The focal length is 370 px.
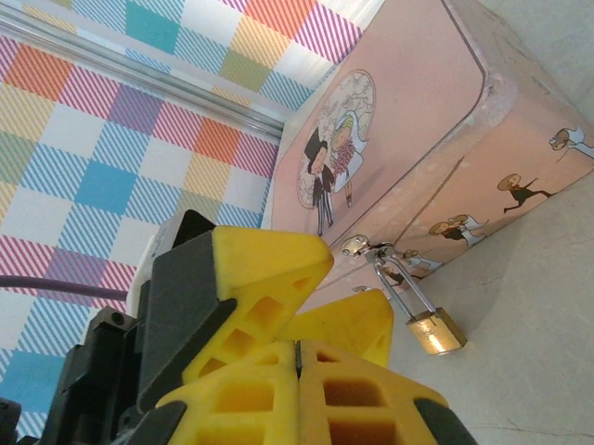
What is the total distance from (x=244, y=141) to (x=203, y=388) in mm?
792

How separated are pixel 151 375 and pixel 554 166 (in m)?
0.21

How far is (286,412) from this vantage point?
0.198 ft

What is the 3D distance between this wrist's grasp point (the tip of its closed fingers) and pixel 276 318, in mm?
25

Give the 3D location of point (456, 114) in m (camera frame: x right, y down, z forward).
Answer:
(0.077, -0.051, 0.170)

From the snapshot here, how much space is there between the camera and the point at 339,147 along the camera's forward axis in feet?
0.92

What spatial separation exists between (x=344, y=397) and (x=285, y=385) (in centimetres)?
1.3

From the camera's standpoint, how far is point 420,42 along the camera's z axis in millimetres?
217

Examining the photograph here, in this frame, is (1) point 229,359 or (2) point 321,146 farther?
(2) point 321,146

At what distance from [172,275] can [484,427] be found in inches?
7.56

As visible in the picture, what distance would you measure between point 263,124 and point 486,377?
714mm

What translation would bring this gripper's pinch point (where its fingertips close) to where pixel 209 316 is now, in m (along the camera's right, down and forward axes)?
(-0.025, -0.009, 0.008)

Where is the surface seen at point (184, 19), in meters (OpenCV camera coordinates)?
(-0.180, -0.341, 0.601)

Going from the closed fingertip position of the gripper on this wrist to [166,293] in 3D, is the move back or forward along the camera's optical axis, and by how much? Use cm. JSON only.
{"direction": "forward", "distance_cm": 2.8}

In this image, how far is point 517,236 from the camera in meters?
0.22

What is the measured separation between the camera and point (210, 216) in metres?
0.76

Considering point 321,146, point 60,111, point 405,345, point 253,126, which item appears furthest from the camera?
point 253,126

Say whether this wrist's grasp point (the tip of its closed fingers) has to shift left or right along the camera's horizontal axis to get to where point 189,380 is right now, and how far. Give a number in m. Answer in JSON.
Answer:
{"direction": "left", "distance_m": 0.031}

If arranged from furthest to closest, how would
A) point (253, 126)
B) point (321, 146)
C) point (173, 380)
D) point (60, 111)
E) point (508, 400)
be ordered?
point (253, 126) → point (60, 111) → point (321, 146) → point (508, 400) → point (173, 380)

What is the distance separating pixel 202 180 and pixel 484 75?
666mm

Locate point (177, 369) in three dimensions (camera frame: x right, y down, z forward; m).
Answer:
(-0.032, 0.040, 0.101)

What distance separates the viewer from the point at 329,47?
591mm

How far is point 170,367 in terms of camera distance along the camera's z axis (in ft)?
0.33

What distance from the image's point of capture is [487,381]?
8.16 inches

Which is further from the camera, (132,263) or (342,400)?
(132,263)

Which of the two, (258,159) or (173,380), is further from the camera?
(258,159)

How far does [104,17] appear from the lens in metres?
0.63
